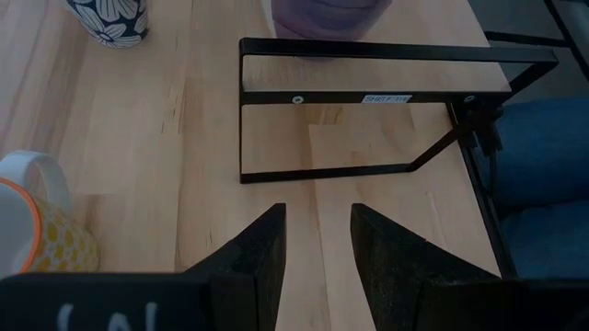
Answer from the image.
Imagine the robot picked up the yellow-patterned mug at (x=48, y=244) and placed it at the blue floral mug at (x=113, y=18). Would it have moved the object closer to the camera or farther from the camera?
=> farther
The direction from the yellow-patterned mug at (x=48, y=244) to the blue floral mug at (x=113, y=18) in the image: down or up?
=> up
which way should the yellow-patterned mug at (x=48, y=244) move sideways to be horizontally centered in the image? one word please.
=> right
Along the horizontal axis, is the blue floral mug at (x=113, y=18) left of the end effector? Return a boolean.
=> True
